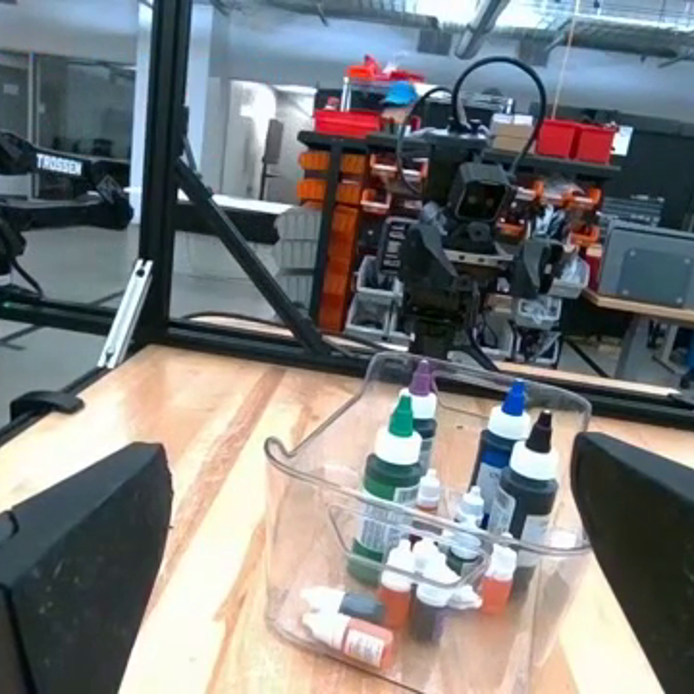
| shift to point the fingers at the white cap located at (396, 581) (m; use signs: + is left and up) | (-0.028, -0.154) |
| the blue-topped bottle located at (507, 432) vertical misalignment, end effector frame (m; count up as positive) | -0.136 |
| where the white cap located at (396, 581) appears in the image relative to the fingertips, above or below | below |
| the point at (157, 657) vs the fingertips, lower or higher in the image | lower |
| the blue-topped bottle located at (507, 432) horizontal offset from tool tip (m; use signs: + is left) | -0.114 |
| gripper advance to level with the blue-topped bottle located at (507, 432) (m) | 0.263 |
